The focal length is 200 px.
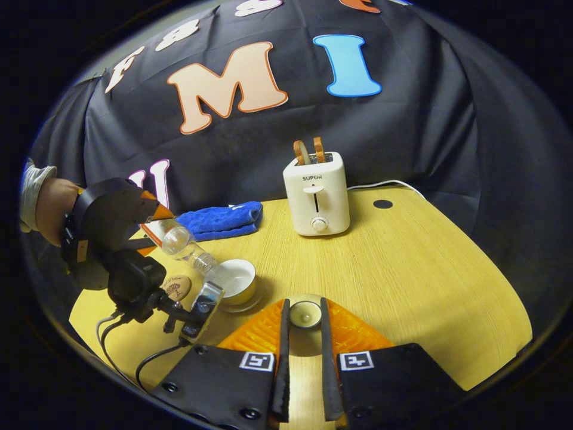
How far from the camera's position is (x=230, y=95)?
0.492 meters

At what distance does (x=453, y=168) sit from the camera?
18.03 inches

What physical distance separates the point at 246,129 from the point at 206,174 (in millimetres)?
248

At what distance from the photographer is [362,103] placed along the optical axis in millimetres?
455

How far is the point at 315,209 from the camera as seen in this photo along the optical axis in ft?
1.240

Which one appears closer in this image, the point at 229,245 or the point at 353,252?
the point at 353,252

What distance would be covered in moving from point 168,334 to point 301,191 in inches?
15.45

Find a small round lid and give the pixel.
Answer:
(305, 313)

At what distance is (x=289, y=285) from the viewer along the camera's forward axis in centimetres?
29.7

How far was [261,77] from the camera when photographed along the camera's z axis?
0.455 metres

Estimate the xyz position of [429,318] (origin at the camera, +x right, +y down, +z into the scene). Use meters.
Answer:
(0.180, 0.152, 0.161)

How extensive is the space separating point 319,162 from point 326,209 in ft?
0.445

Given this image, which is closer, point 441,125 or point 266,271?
point 266,271

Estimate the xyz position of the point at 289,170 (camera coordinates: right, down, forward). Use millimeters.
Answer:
(4, -102, 378)

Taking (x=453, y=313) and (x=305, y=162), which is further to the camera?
(x=305, y=162)

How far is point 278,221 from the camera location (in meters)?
0.535

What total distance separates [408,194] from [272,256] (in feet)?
1.532

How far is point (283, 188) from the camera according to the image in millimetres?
669
